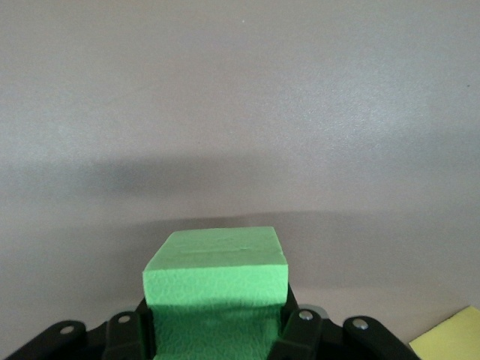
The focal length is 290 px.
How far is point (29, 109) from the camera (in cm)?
22.4
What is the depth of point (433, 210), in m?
0.224
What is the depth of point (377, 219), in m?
0.226
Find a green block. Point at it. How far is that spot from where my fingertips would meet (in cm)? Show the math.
Where the fingertips would meet: at (222, 286), depth ≈ 16.4 cm
Green block: at (215, 283), depth ≈ 12.0 cm
Forward = object depth - fingertip depth = 12.0 - 16.4 = -4.4 cm
Right of the fingertips ≈ 0.0 cm
Down from the fingertips ≈ -1.8 cm
Total distance = sqrt(forward^2 + right^2 + down^2) = sqrt((-4.4)^2 + 0.0^2 + (-1.8)^2) = 4.8 cm
